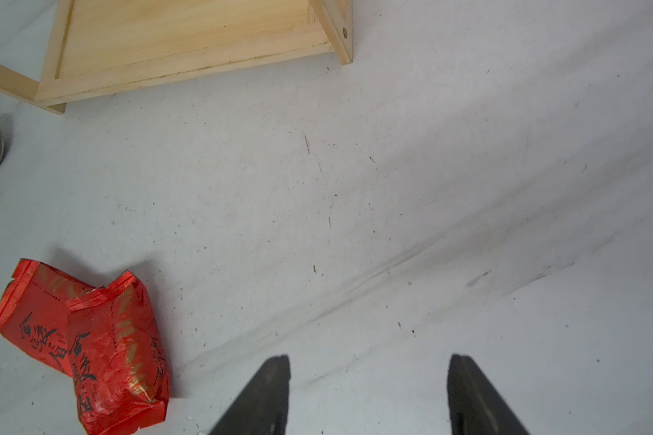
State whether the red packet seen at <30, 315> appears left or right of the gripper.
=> left
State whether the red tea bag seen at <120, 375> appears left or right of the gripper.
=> left
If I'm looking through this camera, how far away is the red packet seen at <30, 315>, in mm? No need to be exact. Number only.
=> 247
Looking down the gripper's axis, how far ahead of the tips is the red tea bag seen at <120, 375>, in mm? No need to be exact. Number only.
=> 75
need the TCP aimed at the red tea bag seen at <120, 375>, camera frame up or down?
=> down
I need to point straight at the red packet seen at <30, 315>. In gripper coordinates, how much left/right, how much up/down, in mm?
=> left by 262; down by 102
